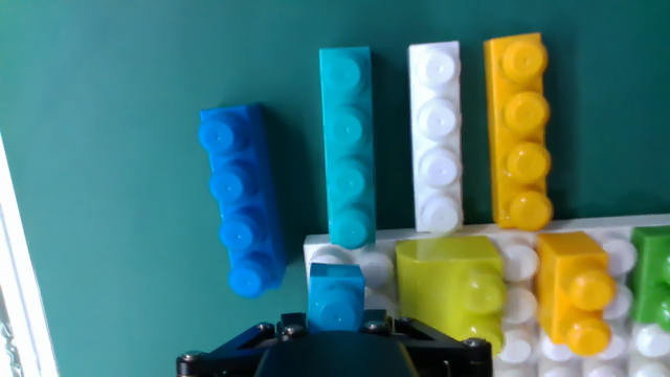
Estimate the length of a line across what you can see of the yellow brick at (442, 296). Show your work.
Physical size ≈ 6.6 cm
Edges: (400, 299), (505, 292)
Apparent size = √((505 − 400)² + (299 − 292)²) = 105 px
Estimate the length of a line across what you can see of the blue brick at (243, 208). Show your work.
Physical size ≈ 12.0 cm
Edges: (227, 108), (258, 294)
Apparent size = √((258 − 227)² + (294 − 108)²) = 189 px
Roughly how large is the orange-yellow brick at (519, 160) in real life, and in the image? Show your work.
Physical size ≈ 12.4 cm
Edges: (515, 35), (522, 229)
Apparent size = √((522 − 515)² + (229 − 35)²) = 194 px
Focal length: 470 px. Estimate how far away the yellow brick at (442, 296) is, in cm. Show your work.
Distance from the camera = focal length × physical size ÷ apparent size = 470 × 6.6 ÷ 105 = 29.5 cm
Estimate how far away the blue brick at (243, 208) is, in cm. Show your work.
Distance from the camera = focal length × physical size ÷ apparent size = 470 × 12.0 ÷ 189 = 29.8 cm
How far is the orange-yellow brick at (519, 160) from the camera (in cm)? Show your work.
Distance from the camera = focal length × physical size ÷ apparent size = 470 × 12.4 ÷ 194 = 30.0 cm
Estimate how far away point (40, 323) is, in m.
0.392
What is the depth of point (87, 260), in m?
0.376
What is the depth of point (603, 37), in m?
0.315
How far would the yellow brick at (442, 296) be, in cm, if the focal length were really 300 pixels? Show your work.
Distance from the camera = focal length × physical size ÷ apparent size = 300 × 6.6 ÷ 105 = 18.9 cm
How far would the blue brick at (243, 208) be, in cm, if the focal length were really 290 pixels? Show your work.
Distance from the camera = focal length × physical size ÷ apparent size = 290 × 12.0 ÷ 189 = 18.4 cm
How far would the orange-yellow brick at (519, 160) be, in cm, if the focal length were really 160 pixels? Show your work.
Distance from the camera = focal length × physical size ÷ apparent size = 160 × 12.4 ÷ 194 = 10.2 cm
